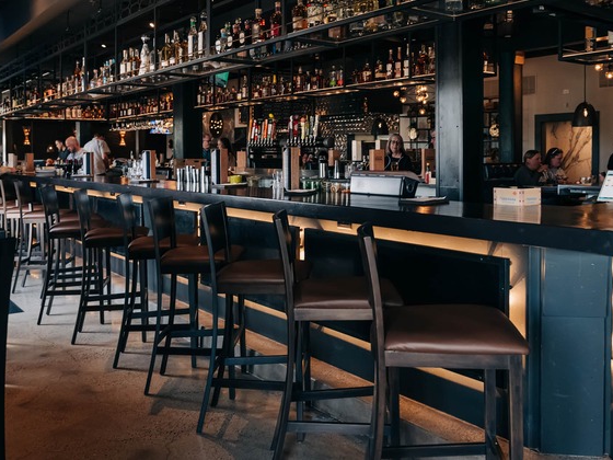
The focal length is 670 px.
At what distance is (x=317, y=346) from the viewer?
3.65 m

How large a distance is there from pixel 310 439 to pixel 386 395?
0.66m

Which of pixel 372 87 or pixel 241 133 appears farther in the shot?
pixel 241 133

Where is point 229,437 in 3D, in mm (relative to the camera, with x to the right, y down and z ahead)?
(-341, 916, 2937)

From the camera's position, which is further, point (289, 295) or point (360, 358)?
point (360, 358)

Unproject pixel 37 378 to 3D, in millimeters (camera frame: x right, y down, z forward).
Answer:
(-1507, 832, 3725)

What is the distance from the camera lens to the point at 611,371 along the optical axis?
8.01ft

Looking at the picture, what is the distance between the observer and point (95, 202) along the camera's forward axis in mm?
7149

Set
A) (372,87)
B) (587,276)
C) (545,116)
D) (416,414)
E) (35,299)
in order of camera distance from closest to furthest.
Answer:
(587,276), (416,414), (35,299), (372,87), (545,116)

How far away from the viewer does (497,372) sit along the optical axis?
2.60 metres

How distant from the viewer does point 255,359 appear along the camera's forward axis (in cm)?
300

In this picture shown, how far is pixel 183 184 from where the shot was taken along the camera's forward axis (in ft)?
17.3

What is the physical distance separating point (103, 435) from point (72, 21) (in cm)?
828

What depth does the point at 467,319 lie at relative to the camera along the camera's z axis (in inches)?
83.2

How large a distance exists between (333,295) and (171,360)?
75.7 inches

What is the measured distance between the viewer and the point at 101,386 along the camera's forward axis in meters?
3.61

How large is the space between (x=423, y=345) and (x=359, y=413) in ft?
4.01

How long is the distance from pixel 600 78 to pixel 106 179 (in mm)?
9084

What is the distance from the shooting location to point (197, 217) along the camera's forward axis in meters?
5.05

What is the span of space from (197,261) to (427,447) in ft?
5.59

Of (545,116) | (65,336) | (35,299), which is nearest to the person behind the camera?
(65,336)

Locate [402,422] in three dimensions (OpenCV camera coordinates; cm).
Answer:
(41, 82, 283)

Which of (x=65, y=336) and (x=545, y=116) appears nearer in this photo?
(x=65, y=336)
